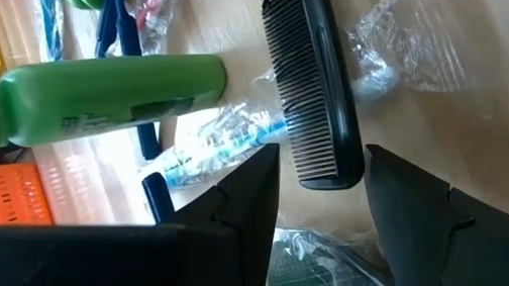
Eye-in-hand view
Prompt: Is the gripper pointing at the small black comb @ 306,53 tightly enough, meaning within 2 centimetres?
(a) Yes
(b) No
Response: (b)

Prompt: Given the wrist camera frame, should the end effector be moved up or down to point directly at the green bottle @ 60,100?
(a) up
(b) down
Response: (a)

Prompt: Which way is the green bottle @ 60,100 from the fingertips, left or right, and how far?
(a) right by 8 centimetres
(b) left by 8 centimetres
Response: (b)

